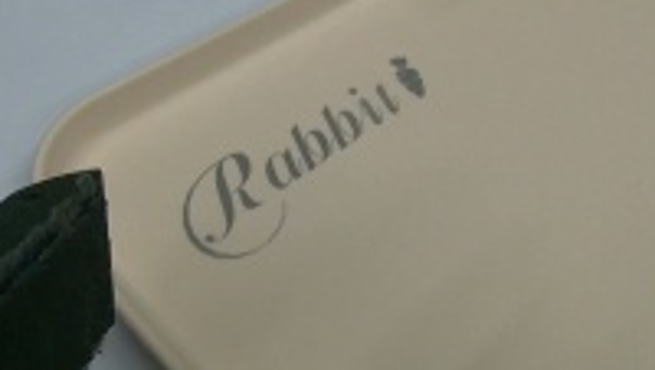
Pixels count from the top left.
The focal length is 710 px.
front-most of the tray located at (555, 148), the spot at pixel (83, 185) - The spot at pixel (83, 185)
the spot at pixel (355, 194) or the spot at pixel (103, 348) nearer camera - The spot at pixel (103, 348)
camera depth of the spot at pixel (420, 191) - 8.7 inches
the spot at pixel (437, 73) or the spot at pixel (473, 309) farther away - The spot at pixel (437, 73)
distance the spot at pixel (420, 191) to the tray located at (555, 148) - 2.0 inches
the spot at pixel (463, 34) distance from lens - 10.6 inches
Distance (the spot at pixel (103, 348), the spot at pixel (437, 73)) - 5.8 inches
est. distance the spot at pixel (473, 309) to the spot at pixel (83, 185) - 5.3 inches
